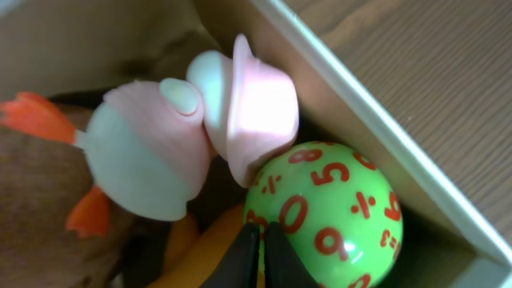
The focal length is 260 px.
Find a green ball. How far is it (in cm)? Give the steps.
Pixel: (321, 191)
Edges: (270, 161), (394, 263)
Size in the image = √((394 - 270)² + (263 - 161)²) = 161 px
Physical size ≈ 5.5 cm
Depth = focal length · physical size / size in the image = 260 · 5.5 / 161 = 8.9 cm
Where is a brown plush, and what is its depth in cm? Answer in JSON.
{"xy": [49, 259], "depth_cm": 11.1}
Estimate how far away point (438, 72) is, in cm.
18.7
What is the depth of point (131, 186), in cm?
10.1
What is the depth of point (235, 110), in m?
0.101
